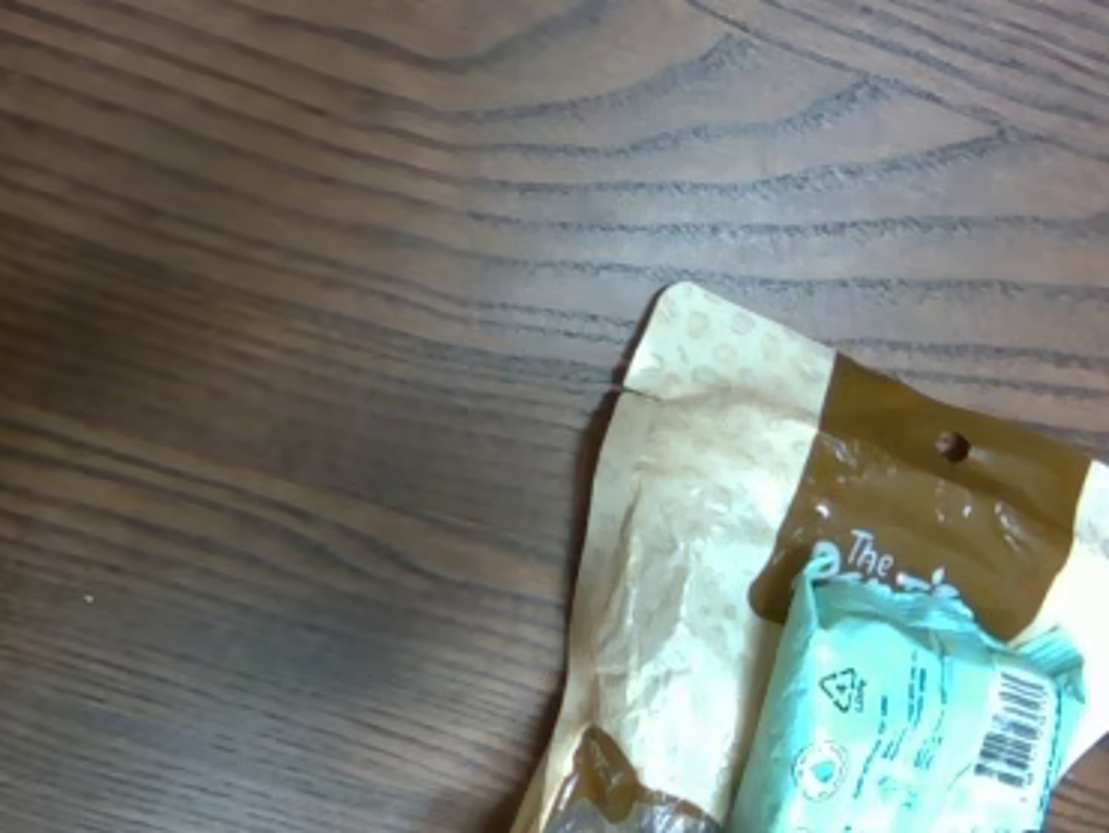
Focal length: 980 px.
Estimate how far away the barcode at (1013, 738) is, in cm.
21.5
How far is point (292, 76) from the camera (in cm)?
20.7
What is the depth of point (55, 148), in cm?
21.0
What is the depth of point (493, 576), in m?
0.238
